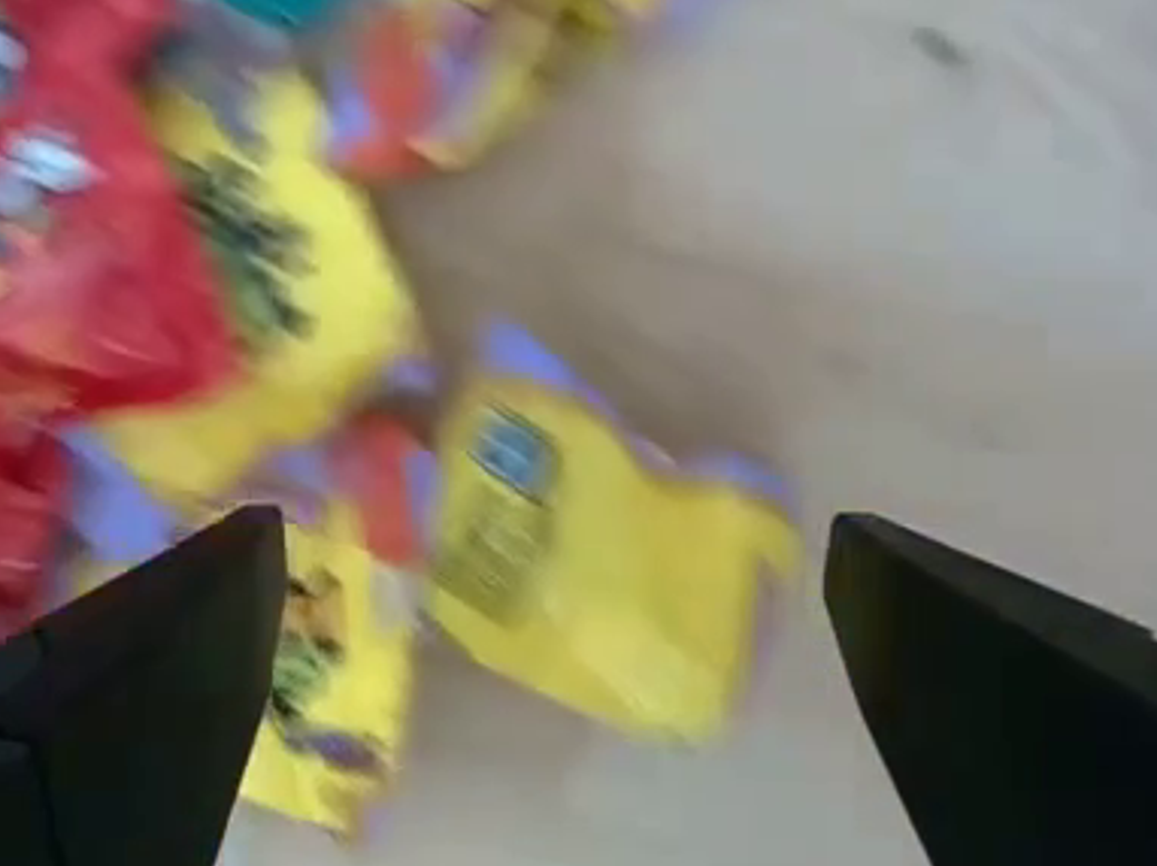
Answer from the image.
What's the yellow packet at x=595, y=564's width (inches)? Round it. About 2 inches.
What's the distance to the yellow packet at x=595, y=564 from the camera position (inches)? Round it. Depth: 6 inches.
